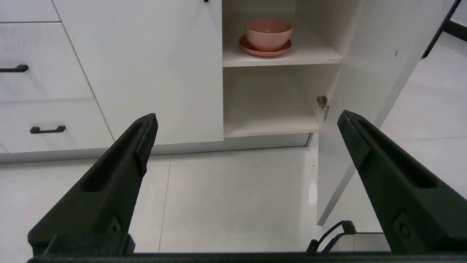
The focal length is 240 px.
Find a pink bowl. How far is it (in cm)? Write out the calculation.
Pixel: (263, 39)
Endpoints: (246, 34), (290, 34)
Size in pixels = 290 - 246 = 44 px
True size ≈ 12.7 cm
Depth = focal length * true size / size in pixels = 240 * 12.7 / 44 = 69.3 cm
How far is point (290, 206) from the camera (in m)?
0.81
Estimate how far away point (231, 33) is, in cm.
85.8
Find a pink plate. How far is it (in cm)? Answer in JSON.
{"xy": [265, 54], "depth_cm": 71.4}
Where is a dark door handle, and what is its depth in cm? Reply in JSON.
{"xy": [34, 131], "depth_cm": 75.6}
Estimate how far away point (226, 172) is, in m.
0.90
